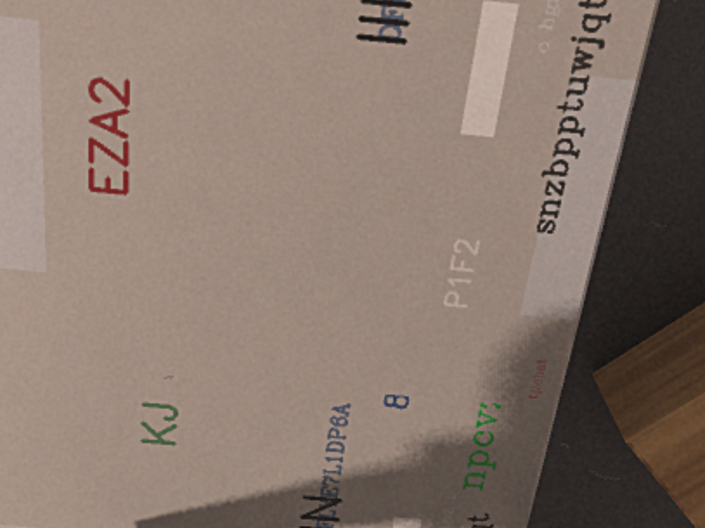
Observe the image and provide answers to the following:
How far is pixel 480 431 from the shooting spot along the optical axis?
16.5 cm

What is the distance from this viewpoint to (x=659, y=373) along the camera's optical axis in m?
0.202

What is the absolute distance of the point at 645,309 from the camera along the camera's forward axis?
0.692 feet

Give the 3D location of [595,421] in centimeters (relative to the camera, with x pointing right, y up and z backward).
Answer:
(5.6, -3.7, -22.3)

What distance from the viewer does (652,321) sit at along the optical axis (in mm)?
212

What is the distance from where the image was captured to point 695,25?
0.609 feet

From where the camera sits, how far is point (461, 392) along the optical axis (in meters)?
0.162

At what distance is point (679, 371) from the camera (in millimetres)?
198

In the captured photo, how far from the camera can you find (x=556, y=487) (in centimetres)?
23.1

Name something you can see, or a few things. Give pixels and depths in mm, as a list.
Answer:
- box (179, 264): 150 mm

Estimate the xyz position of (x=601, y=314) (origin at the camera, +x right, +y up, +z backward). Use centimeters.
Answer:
(5.4, -1.1, -21.1)
